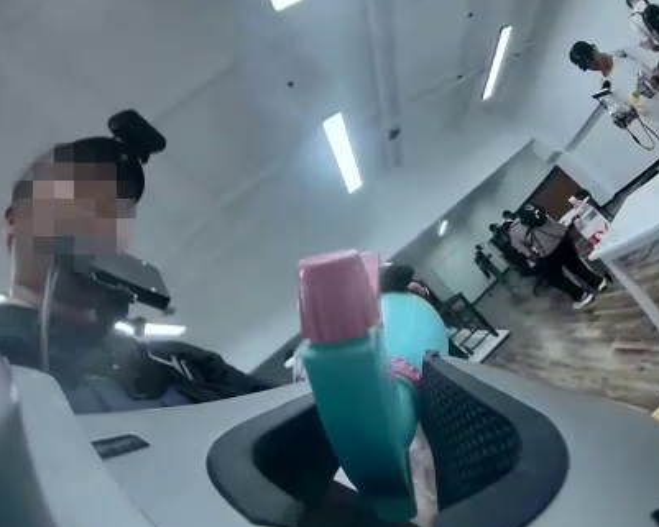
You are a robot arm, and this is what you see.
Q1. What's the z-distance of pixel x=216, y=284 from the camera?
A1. 4.32 meters

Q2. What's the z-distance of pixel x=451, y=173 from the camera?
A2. 4.26 meters

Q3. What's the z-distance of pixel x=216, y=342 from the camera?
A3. 4.87 meters

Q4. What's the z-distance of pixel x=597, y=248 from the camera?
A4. 0.86 meters

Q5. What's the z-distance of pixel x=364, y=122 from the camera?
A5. 3.26 meters

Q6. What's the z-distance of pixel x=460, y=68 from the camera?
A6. 2.88 meters

